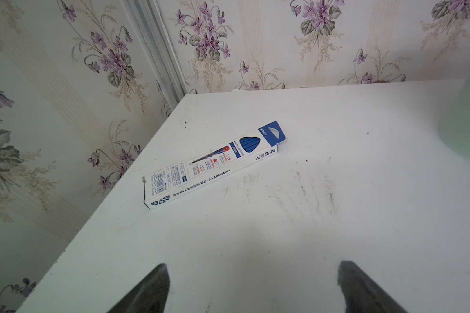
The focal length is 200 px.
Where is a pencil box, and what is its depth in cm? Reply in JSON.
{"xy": [213, 167], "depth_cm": 26.1}
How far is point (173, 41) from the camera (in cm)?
42.1
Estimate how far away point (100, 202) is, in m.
0.316
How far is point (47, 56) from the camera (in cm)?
24.9
